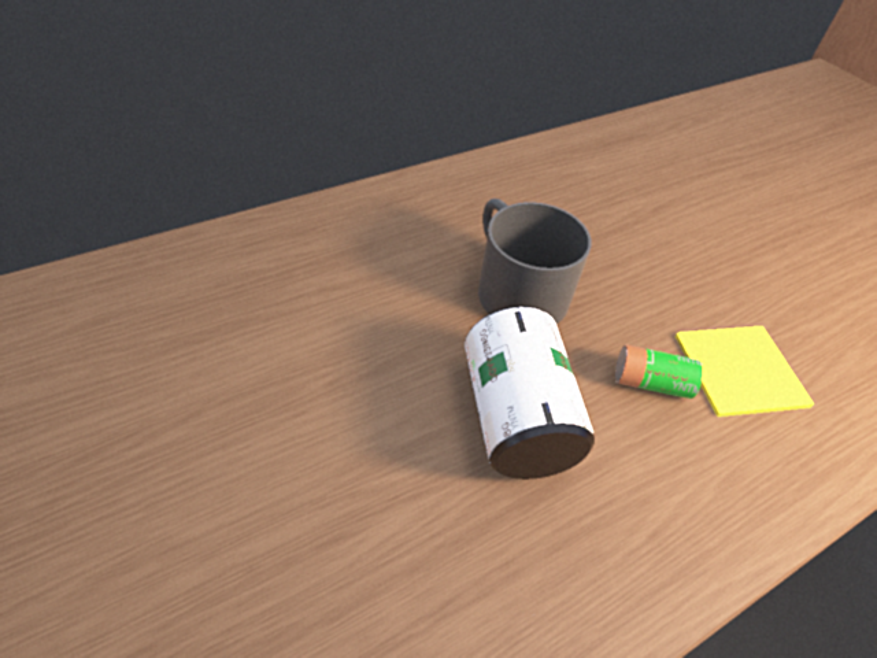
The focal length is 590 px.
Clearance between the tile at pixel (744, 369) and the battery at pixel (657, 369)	0.4 inches
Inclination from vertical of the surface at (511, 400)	54°
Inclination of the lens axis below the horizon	49°
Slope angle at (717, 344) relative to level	0°
